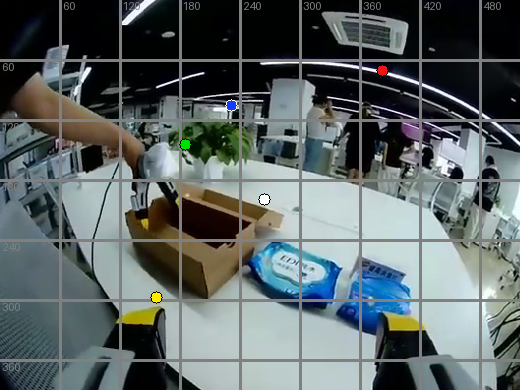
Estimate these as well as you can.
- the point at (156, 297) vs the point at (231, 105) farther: the point at (231, 105)
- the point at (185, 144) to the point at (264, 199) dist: 0.42 m
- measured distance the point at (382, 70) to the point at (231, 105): 4.45 m
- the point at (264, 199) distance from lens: 0.76 m
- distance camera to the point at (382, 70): 2.93 m
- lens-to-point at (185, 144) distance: 0.80 m
